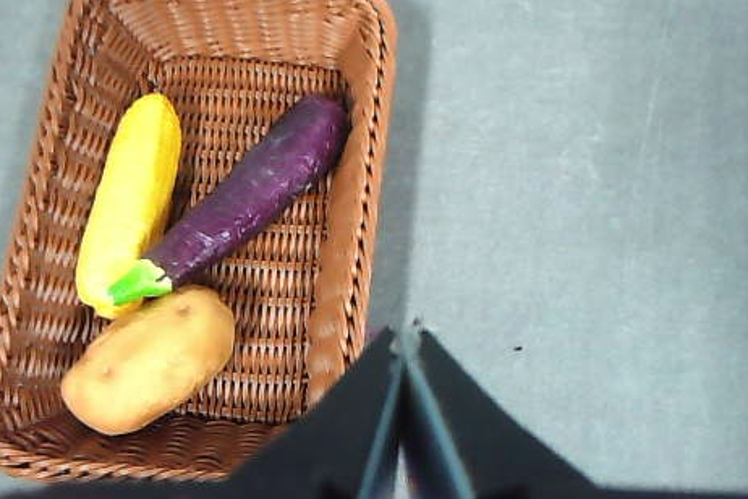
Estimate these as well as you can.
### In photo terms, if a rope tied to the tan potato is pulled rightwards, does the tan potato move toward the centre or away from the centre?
Toward the centre.

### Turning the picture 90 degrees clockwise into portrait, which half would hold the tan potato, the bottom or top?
Top.

